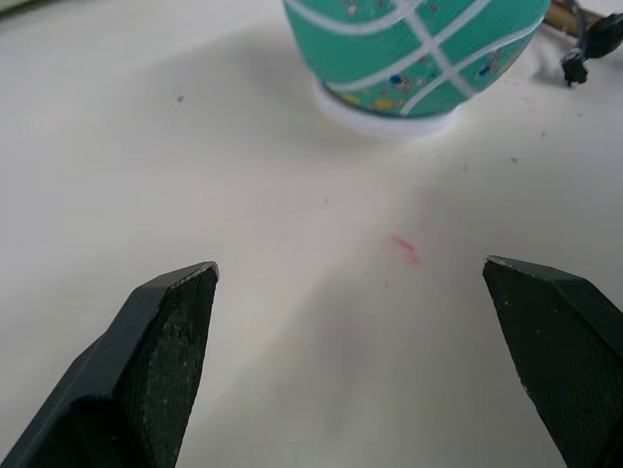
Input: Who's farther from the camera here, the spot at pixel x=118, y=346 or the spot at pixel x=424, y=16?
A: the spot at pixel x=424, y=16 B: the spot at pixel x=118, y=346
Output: A
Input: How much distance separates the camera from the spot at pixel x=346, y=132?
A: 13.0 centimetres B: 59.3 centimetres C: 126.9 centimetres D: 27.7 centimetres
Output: D
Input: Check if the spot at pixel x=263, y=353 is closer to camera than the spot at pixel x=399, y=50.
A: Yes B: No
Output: A
